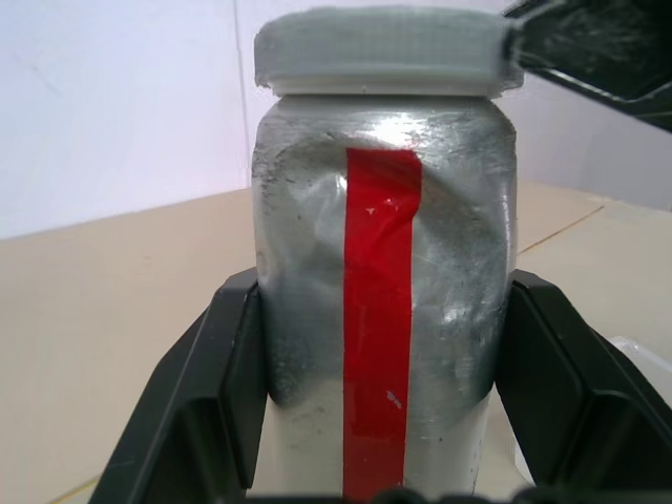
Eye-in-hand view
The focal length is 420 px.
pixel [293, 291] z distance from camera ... 71 mm
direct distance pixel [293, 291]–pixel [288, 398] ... 23 mm
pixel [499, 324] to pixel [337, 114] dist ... 47 mm
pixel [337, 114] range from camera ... 65 mm
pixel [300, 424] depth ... 81 mm
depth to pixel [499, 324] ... 76 mm
